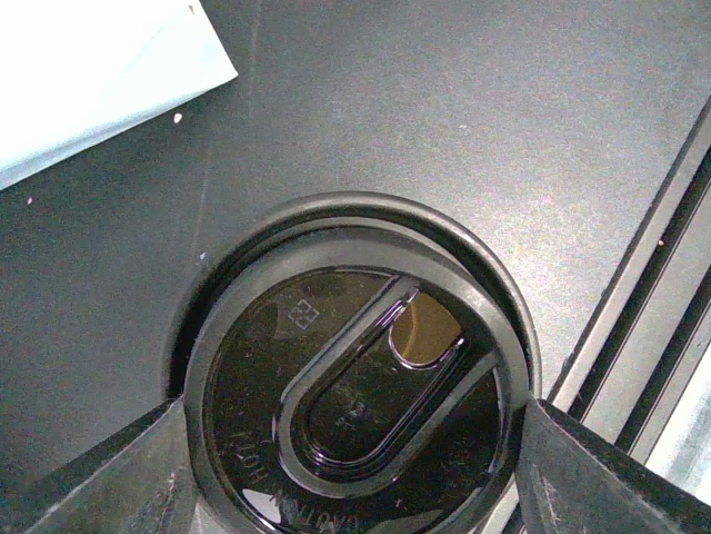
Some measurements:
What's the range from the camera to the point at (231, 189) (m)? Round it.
Depth: 0.21 m.

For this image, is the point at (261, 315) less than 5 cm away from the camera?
no

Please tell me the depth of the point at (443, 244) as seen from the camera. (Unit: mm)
105 mm or so.

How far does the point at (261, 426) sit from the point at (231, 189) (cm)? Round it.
They're about 14 cm apart.

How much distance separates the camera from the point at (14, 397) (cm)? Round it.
20 cm.

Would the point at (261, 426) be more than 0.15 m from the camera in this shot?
no

